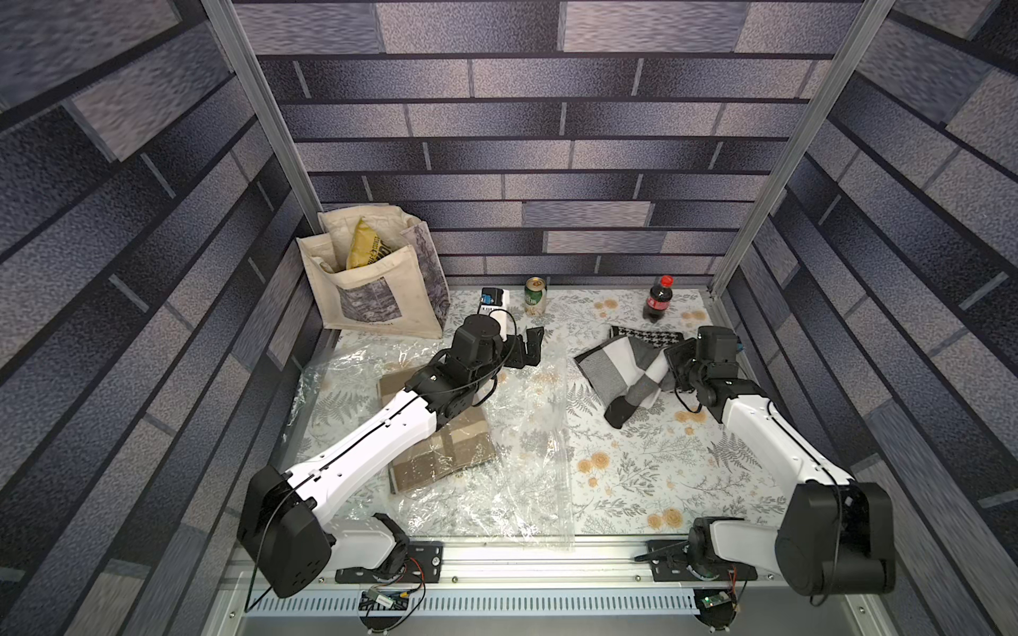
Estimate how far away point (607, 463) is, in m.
0.885
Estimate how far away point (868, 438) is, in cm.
73.3
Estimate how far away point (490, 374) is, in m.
0.629
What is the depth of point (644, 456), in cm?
89.3
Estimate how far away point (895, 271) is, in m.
0.679
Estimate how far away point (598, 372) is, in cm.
100.7
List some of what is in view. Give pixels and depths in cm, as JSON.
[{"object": "cola bottle red cap", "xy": [660, 298], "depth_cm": 106.8}, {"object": "green beverage can", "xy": [535, 288], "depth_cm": 108.6}]
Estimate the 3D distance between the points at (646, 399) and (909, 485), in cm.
46.0
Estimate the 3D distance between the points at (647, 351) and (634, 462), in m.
0.270
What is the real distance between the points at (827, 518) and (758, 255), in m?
0.844
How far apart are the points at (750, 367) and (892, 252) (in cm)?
49.2
